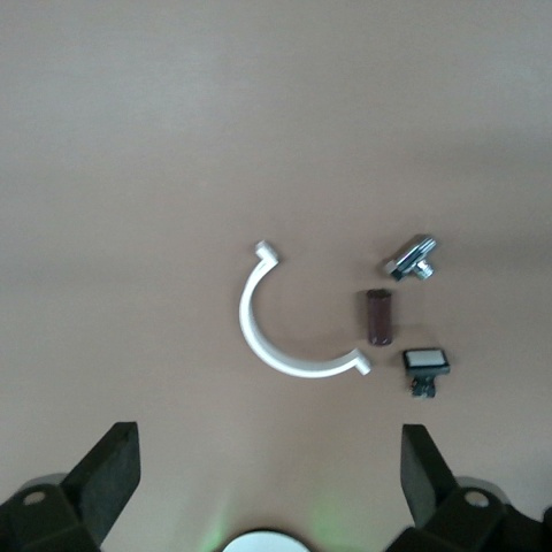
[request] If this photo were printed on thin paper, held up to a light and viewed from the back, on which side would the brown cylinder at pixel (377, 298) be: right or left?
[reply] Left
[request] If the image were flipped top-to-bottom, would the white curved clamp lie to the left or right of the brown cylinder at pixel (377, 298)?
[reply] Left
